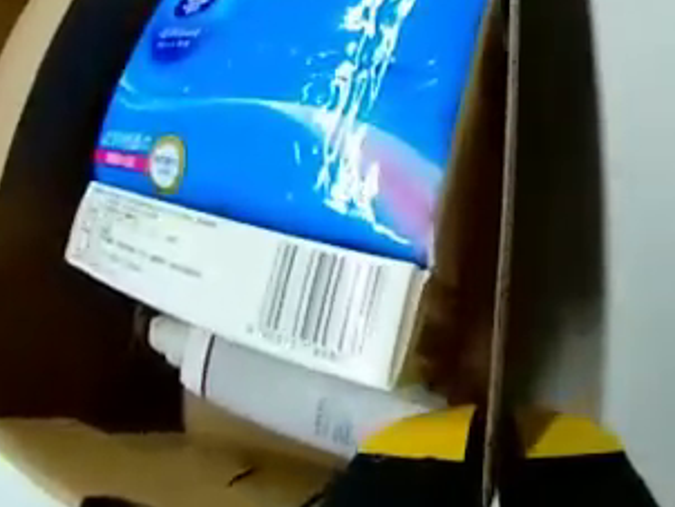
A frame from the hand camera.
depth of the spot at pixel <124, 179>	150 mm
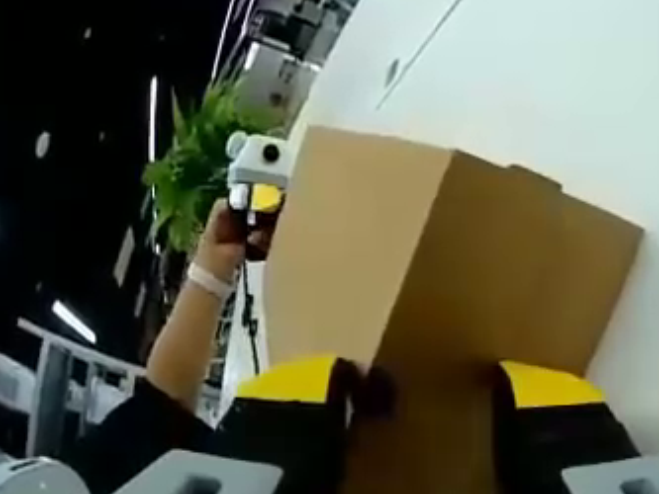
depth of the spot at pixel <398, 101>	444 mm
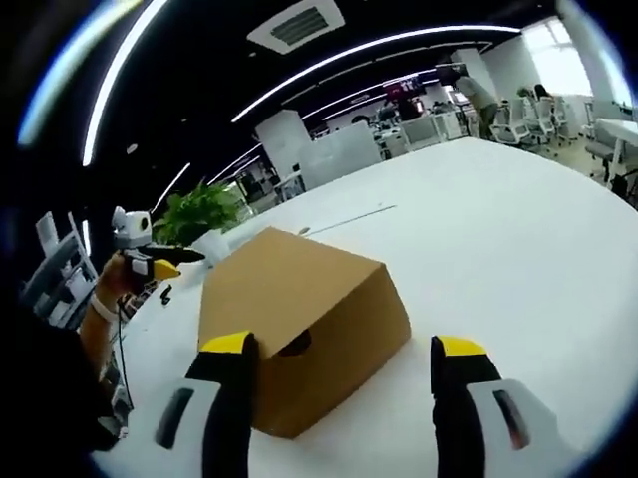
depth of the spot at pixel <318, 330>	117 mm
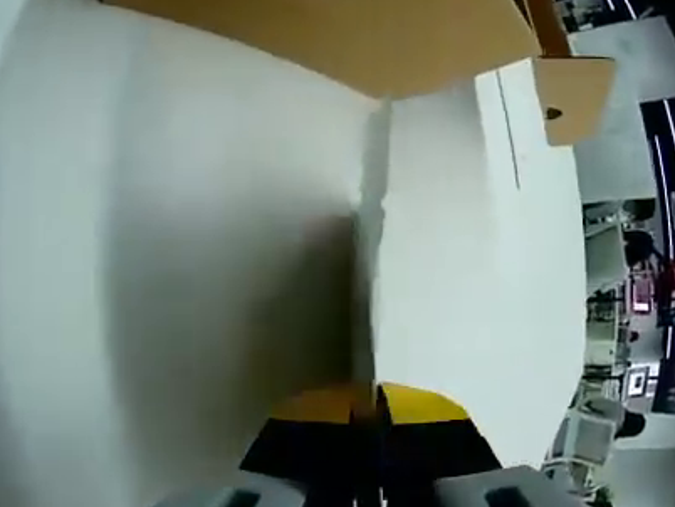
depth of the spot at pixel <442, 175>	234 mm
